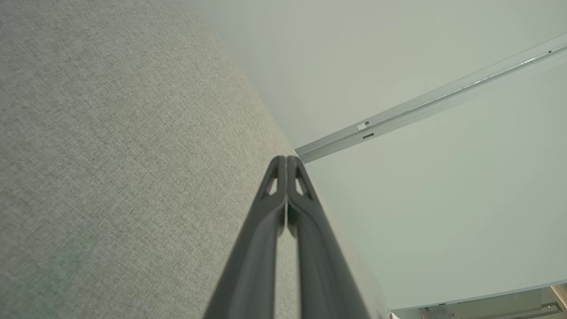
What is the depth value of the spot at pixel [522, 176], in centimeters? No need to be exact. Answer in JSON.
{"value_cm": 76}

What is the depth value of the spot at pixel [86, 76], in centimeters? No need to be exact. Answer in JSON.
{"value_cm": 16}

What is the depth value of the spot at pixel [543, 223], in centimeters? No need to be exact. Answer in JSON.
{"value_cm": 83}

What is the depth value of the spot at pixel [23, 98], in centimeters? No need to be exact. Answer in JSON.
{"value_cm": 12}

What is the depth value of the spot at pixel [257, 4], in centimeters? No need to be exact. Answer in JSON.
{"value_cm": 60}

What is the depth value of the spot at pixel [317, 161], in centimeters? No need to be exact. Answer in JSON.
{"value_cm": 85}

